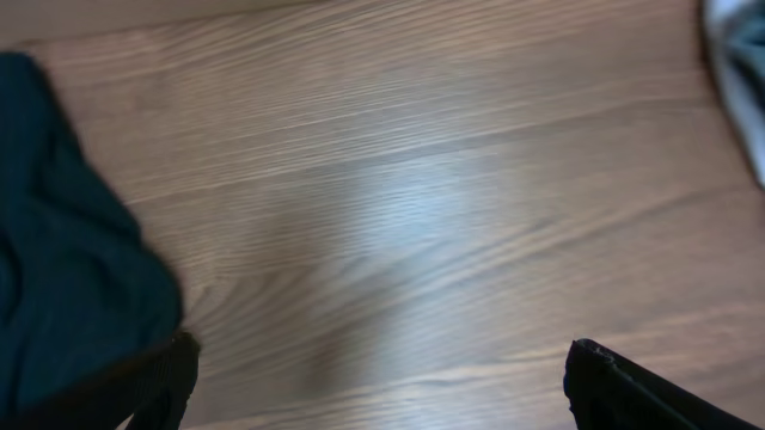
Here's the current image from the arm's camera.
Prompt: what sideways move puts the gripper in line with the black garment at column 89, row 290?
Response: 247 mm to the left

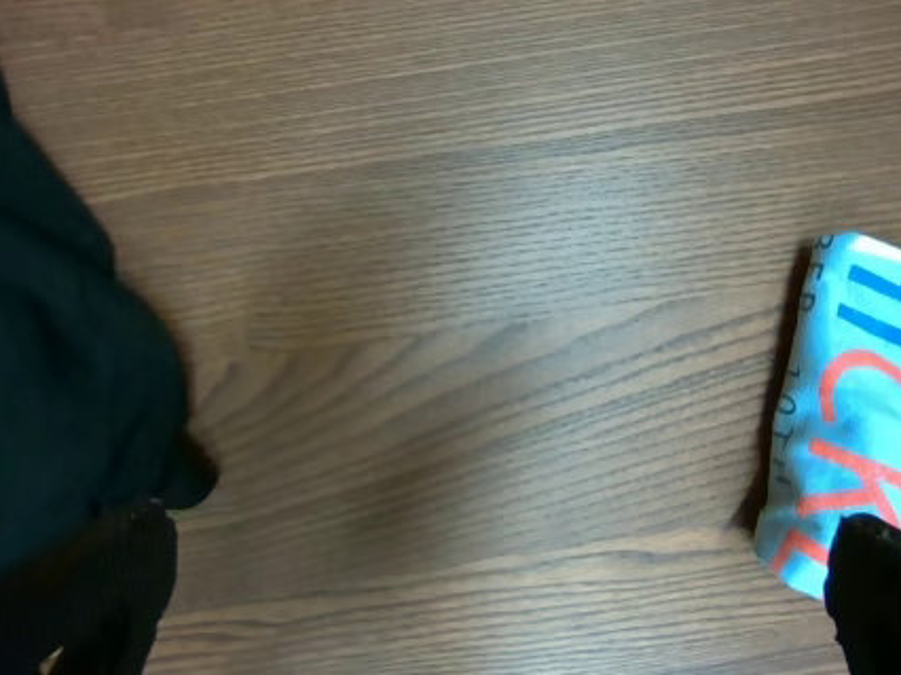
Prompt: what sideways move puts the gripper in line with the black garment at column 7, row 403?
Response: 225 mm to the left

